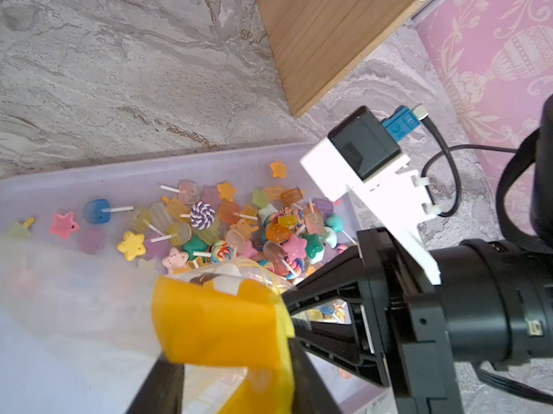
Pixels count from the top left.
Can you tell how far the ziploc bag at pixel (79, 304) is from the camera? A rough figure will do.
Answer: Looks like 24 centimeters.
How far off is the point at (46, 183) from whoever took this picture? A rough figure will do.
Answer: That's 24 centimeters.
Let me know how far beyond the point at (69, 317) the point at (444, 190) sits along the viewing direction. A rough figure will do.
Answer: by 31 centimeters
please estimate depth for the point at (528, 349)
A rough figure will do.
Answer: 18 centimeters, roughly.
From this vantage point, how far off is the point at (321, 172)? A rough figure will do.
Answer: Roughly 18 centimeters from the viewpoint.
